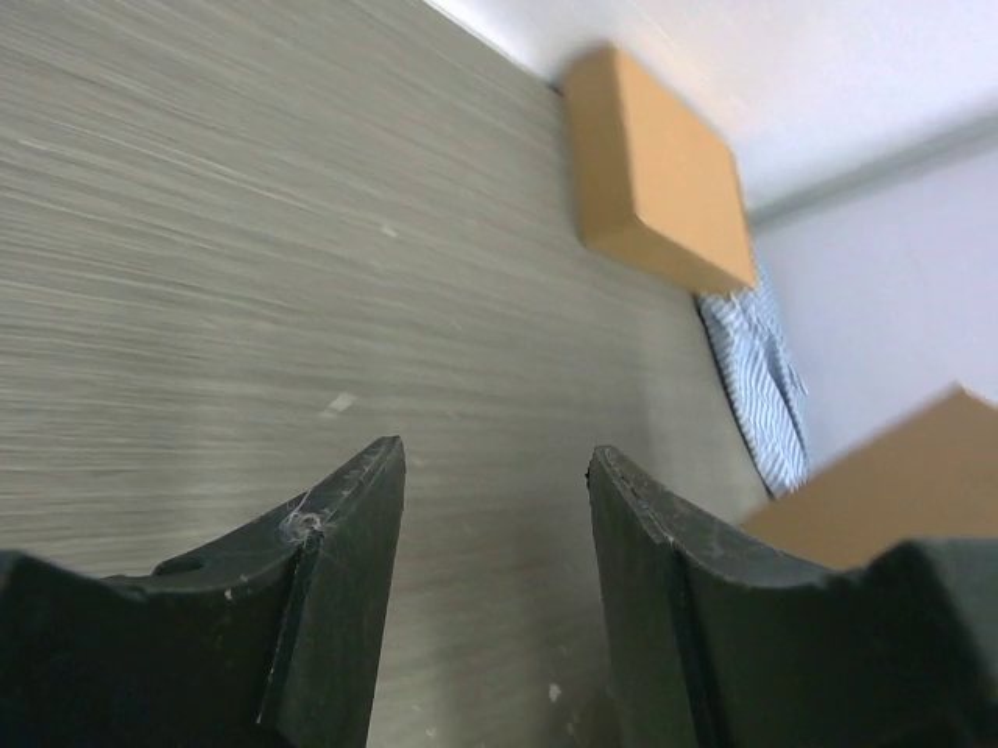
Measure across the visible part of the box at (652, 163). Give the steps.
Physical size ≈ 21.6 cm
Edge pixels: (636, 63), (672, 281)
Size in the image = √((672 - 636)² + (281 - 63)²) = 221 px
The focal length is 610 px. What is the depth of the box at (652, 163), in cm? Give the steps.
Distance from the camera = focal length · physical size / size in the image = 610 · 21.6 / 221 = 59.6 cm
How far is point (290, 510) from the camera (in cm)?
9.8
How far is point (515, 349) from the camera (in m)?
0.46
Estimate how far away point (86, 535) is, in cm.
23.8
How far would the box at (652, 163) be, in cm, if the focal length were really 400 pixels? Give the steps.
Distance from the camera = focal length · physical size / size in the image = 400 · 21.6 / 221 = 39.1 cm
